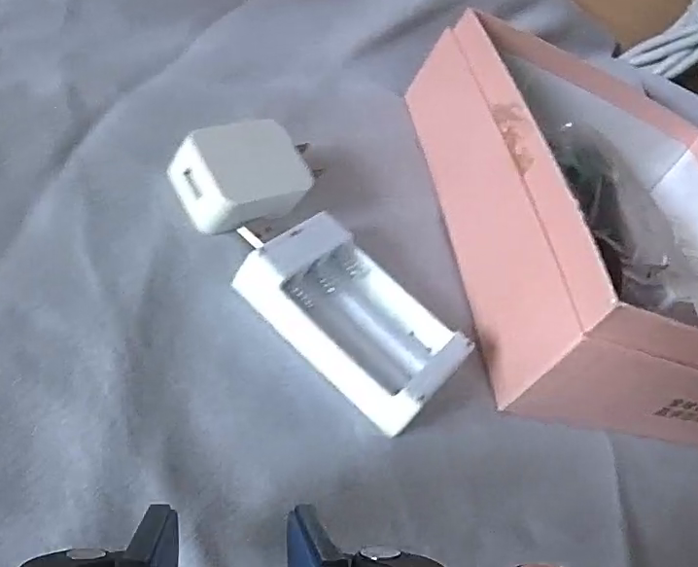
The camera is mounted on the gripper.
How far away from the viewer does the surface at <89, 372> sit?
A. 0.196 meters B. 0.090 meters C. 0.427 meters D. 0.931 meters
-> A.
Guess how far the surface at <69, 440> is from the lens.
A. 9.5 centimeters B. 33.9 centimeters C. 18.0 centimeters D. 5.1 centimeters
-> C.
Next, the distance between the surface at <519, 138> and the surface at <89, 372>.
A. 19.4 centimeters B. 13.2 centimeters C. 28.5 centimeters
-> A.
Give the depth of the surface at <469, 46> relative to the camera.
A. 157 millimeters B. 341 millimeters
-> B.
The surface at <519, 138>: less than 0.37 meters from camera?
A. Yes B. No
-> A.
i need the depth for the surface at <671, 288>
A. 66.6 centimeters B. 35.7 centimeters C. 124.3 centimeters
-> B.
